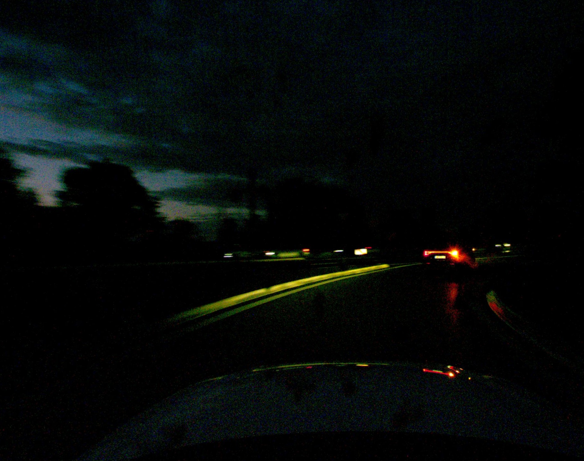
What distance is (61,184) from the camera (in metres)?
40.2

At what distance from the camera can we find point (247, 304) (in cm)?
801

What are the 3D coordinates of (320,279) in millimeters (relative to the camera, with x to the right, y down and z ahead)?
(1192, 2001, 12636)

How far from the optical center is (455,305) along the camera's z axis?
7.21 metres

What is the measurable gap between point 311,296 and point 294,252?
78.4ft

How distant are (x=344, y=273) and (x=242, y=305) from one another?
24.7ft

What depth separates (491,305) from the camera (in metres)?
6.81

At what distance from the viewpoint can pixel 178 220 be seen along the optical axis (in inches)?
2086

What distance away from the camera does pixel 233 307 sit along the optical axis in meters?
7.66

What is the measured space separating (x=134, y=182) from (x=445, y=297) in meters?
42.2

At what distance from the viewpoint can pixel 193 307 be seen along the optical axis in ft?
23.1

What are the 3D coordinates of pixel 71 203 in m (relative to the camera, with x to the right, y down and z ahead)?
(-24.68, -2.87, 40.85)

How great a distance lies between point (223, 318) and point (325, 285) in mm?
5248

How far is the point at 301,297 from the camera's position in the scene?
888 centimetres

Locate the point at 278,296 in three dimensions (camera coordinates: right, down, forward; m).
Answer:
(-0.33, 1.91, 9.07)

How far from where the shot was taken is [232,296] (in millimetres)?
8486
